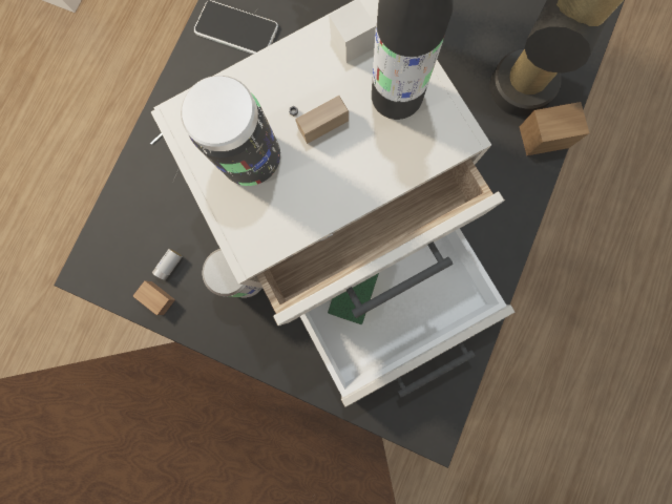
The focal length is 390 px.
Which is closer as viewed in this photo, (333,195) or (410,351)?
(333,195)

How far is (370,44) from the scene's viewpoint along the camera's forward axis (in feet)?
1.481

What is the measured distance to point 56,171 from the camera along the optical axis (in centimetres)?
175.9

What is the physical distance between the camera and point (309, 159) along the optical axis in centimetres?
44.8

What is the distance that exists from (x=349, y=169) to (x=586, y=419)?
1616mm

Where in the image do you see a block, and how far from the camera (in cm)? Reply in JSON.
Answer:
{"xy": [153, 297], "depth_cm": 67.4}

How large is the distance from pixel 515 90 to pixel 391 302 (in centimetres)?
42.5

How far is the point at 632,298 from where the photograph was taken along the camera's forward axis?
157.1cm

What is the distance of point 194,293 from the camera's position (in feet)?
2.289

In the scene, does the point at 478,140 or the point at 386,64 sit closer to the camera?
the point at 386,64

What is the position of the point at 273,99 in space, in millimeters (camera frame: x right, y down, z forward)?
(-73, -178, 460)

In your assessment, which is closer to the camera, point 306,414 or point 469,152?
point 469,152

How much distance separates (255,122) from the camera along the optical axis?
1.140 feet

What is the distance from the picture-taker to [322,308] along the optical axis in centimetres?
67.1

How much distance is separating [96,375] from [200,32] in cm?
75.0

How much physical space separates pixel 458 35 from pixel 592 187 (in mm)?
1236

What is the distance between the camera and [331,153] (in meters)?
0.448

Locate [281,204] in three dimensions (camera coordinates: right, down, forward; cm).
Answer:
(-6.1, -5.4, 44.3)
